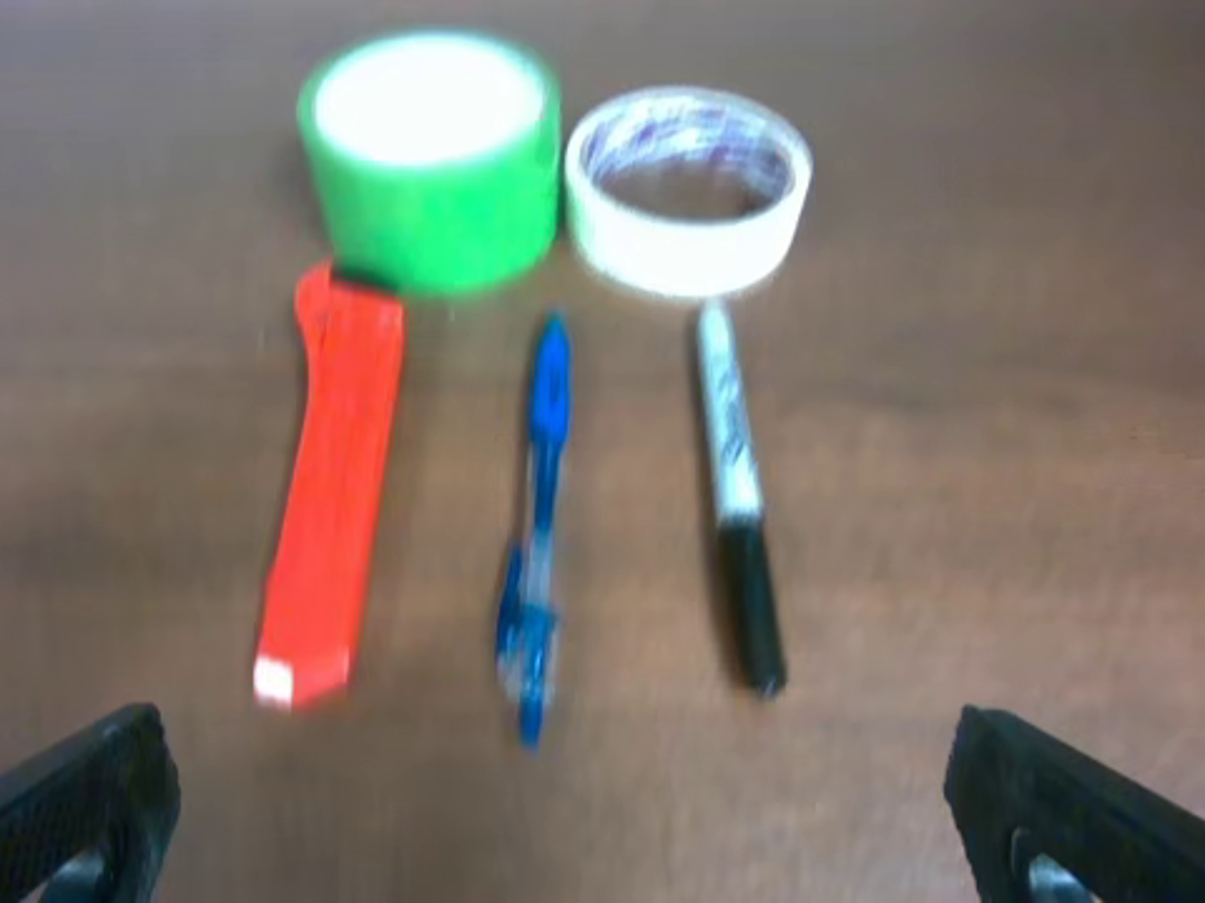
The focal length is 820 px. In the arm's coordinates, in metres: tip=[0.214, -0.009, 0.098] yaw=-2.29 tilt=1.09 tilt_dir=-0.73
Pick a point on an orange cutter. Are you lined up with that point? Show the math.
Orange cutter: at (350, 314)
Going straight down, the gripper lands: below the image
Offset right in the image ≈ -0.071 m
Offset up in the image ≈ 0.166 m
Image right, in the arm's axes = (cos(yaw), sin(yaw)) = (cos(-2.29), sin(-2.29)) = (-0.659, -0.752)
Image up, in the arm's axes = (-sin(yaw), cos(yaw)) = (0.752, -0.659)
Move = offset right · image right + offset up · image up = -0.071 · (-0.659, -0.752) + 0.166 · (0.752, -0.659) = (0.172, -0.056) m
Goal = tip + move = (0.214, -0.009) + (0.172, -0.056) = (0.386, -0.065) m
Length of the move = √(0.172² + (-0.056)²) = 0.181 m
Lined up (within 0.02 m)? 0.181 ≥ 0.02, so no
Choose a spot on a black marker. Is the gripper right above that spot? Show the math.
Black marker: at (739, 502)
Going straight down, the gripper lands: below the image
Offset right in the image ≈ 0.049 m
Offset up in the image ≈ 0.097 m
Image right, in the arm's axes = (cos(yaw), sin(yaw)) = (cos(-2.29), sin(-2.29)) = (-0.659, -0.752)
Image up, in the arm's axes = (-sin(yaw), cos(yaw)) = (0.752, -0.659)
Move = offset right · image right + offset up · image up = 0.049 · (-0.659, -0.752) + 0.097 · (0.752, -0.659) = (0.041, -0.101) m
Goal = tip + move = (0.214, -0.009) + (0.041, -0.101) = (0.255, -0.110) m
Length of the move = √(0.041² + (-0.101)²) = 0.109 m
Lined up (within 0.02 m)? 0.109 ≥ 0.02, so no
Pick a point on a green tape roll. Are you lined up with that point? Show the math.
Green tape roll: at (428, 111)
Going straight down, the gripper lands: below the image
Offset right in the image ≈ -0.054 m
Offset up in the image ≈ 0.262 m
Image right, in the arm's axes = (cos(yaw), sin(yaw)) = (cos(-2.29), sin(-2.29)) = (-0.659, -0.752)
Image up, in the arm's axes = (-sin(yaw), cos(yaw)) = (0.752, -0.659)
Move = offset right · image right + offset up · image up = -0.054 · (-0.659, -0.752) + 0.262 · (0.752, -0.659) = (0.233, -0.132) m
Goal = tip + move = (0.214, -0.009) + (0.233, -0.132) = (0.447, -0.141) m
Length of the move = √(0.233² + (-0.132)²) = 0.268 m
Lined up (within 0.02 m)? 0.268 ≥ 0.02, so no
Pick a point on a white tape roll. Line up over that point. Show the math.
White tape roll: at (684, 259)
Going straight down, the gripper lands: below the image
Offset right in the image ≈ 0.041 m
Offset up in the image ≈ 0.196 m
Image right, in the arm's axes = (cos(yaw), sin(yaw)) = (cos(-2.29), sin(-2.29)) = (-0.659, -0.752)
Image up, in the arm's axes = (-sin(yaw), cos(yaw)) = (0.752, -0.659)
Move = offset right · image right + offset up · image up = 0.041 · (-0.659, -0.752) + 0.196 · (0.752, -0.659) = (0.120, -0.160) m
Goal = tip + move = (0.214, -0.009) + (0.120, -0.160) = (0.334, -0.169) m
Length of the move = √(0.120² + (-0.160)²) = 0.200 m
Lined up before the move (within 0.02 m)? 0.200 ≥ 0.02, so no
